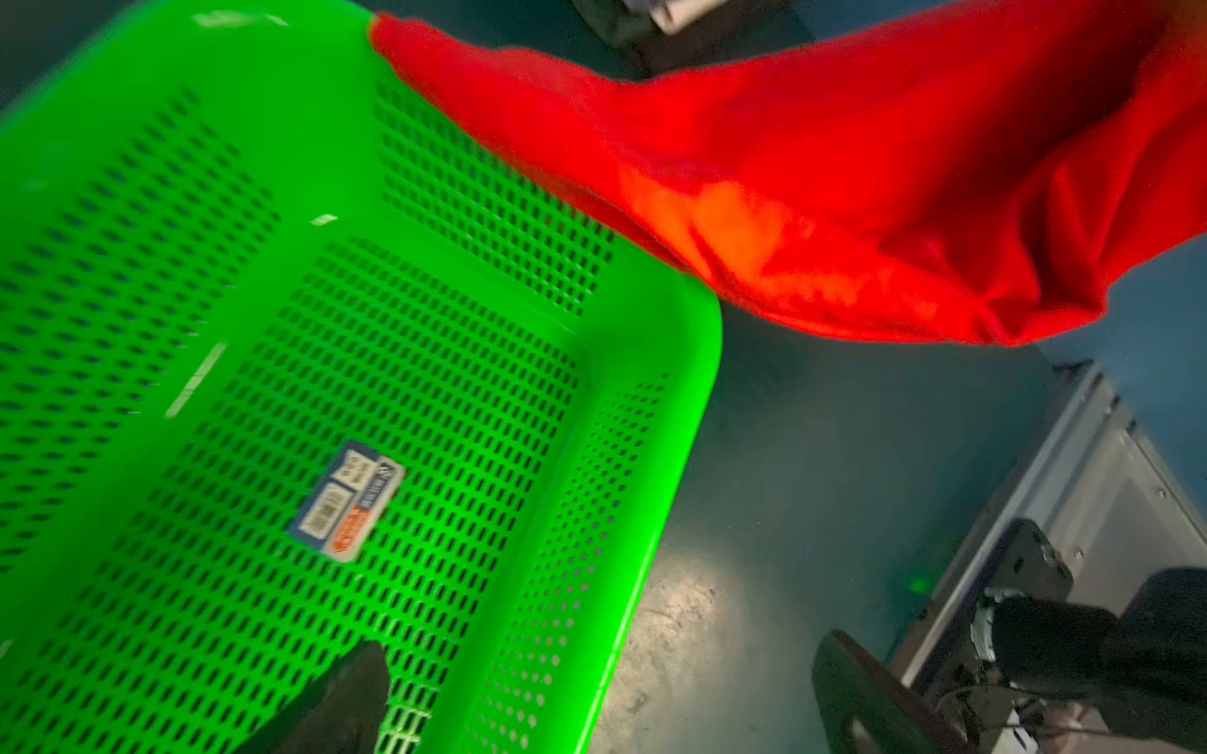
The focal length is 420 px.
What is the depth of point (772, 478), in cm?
31.9
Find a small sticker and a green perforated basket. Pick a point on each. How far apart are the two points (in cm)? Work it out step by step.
Small sticker: at (346, 504), depth ≈ 22.9 cm
Green perforated basket: at (286, 278), depth ≈ 24.3 cm
Gap across the image ≈ 12.5 cm
Depth gap = 24.3 − 22.9 = 1.4 cm
Total distance = √(gap across the image² + depth gap²) = √(12.5² + 1.4²) = 12.6 cm
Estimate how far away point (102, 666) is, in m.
0.191
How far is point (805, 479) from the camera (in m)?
0.328
